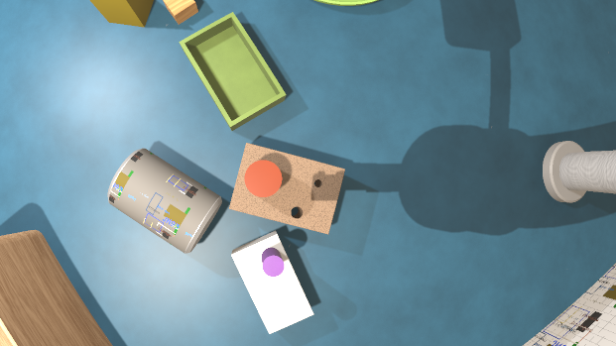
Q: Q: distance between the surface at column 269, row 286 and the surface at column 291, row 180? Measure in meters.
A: 0.12 metres
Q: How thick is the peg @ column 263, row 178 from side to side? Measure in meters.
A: 0.04 metres
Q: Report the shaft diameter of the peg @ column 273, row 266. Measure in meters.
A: 0.02 metres
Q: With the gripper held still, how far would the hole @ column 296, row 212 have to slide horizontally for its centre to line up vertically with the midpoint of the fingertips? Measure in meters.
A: 0.06 metres
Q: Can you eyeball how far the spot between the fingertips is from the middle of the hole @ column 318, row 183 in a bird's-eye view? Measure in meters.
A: 0.10 metres
